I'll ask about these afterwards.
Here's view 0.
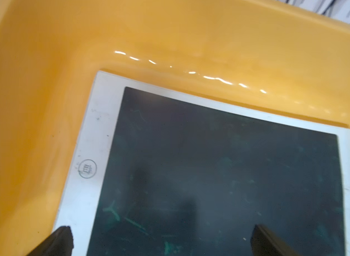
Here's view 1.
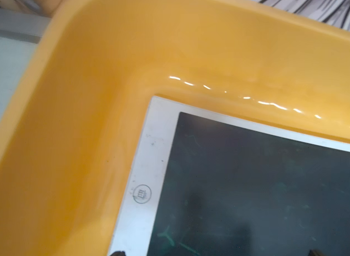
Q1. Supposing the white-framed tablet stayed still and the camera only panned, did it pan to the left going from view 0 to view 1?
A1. yes

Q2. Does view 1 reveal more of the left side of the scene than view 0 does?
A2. yes

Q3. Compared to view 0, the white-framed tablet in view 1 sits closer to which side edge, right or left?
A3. right

